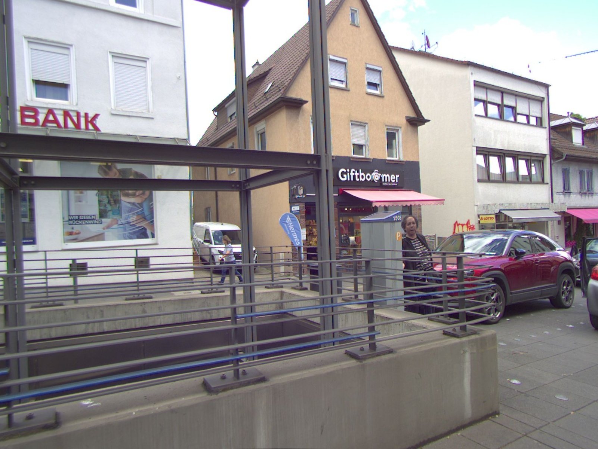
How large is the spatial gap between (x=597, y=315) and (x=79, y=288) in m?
11.1

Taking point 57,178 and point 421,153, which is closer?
point 57,178

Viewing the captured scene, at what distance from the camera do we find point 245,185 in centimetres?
448

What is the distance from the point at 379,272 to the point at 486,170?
19996mm

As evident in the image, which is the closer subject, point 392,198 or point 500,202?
point 392,198

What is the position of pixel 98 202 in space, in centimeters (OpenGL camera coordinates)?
(-589, 63, -1054)

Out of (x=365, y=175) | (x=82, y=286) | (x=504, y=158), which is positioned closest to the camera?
(x=82, y=286)

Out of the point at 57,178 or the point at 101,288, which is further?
the point at 101,288

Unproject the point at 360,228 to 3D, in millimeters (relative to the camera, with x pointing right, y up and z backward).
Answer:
(746, -48, -4586)

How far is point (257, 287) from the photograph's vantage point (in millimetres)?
10289

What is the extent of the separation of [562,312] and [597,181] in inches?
1110

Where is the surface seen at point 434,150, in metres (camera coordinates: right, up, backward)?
(7.91, 4.14, -21.97)

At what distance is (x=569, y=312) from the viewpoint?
269 inches

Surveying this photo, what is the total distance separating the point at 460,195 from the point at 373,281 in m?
18.3

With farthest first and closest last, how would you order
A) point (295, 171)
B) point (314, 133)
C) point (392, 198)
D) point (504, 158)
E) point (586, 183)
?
point (586, 183) → point (504, 158) → point (392, 198) → point (295, 171) → point (314, 133)

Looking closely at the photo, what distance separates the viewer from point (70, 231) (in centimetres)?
1003

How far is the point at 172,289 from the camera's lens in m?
9.57

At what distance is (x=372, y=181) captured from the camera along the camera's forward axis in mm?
16037

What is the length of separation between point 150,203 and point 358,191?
7840mm

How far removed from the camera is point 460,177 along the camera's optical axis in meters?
20.7

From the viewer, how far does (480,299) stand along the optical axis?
20.3 ft

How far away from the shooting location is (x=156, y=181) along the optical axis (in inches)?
159

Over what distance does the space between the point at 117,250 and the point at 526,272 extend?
1018 cm
